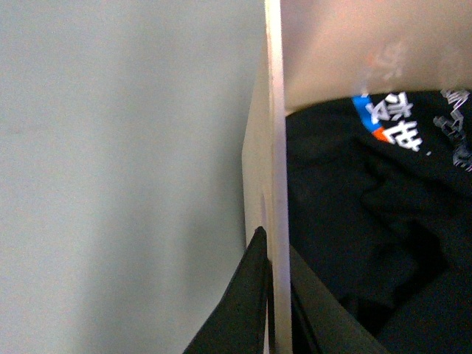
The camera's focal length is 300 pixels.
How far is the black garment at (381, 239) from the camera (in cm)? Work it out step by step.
True size ≈ 20.2 cm
Edges: (378, 94), (383, 324)
Size in pixels = √((383 - 378)² + (324 - 94)²) = 230 px
Distance = focal length · true size / size in pixels = 300 · 20.2 / 230 = 26.3 cm
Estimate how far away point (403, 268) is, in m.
0.248
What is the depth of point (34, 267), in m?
0.302
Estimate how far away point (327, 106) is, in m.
0.276
